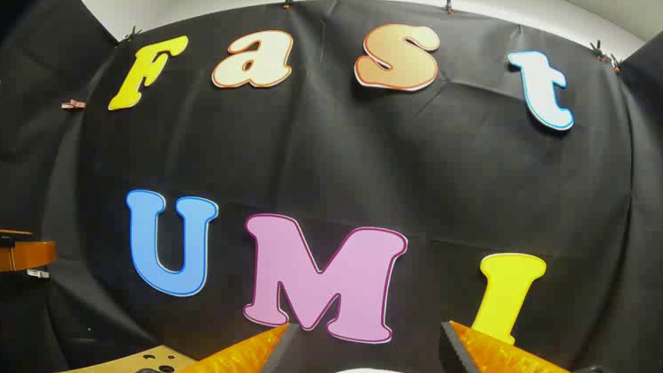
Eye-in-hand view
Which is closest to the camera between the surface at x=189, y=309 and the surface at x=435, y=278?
the surface at x=435, y=278
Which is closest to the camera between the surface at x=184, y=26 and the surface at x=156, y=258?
the surface at x=156, y=258
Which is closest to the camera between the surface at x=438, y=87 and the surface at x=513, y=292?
the surface at x=513, y=292
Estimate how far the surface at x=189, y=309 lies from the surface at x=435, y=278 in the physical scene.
around 718 millimeters
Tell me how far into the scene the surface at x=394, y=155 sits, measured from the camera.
around 667 millimeters
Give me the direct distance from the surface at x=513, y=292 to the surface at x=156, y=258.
around 1022 millimeters
